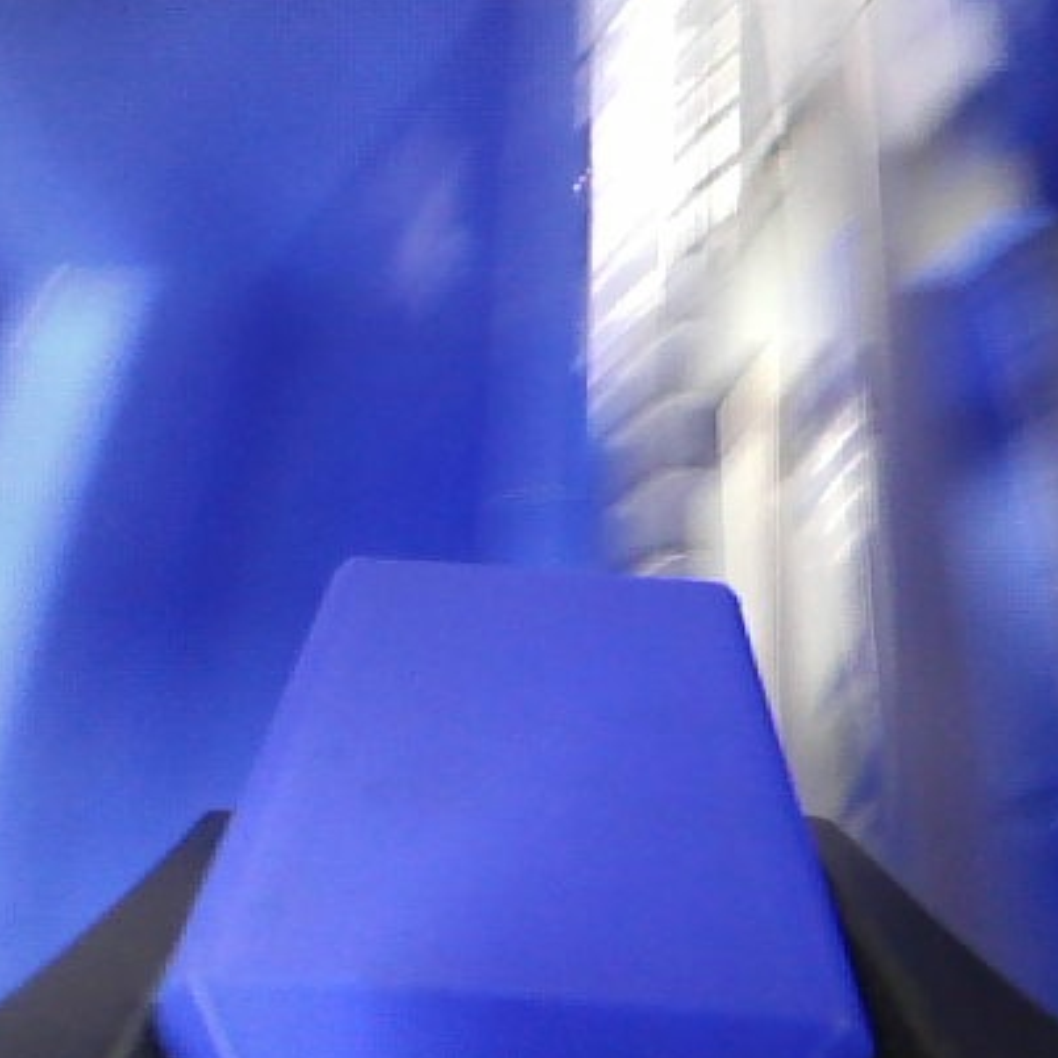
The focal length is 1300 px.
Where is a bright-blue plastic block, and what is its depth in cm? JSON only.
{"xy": [509, 996], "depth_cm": 8.1}
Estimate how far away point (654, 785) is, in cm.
10.2
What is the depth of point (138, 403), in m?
0.52
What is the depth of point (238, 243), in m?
0.53
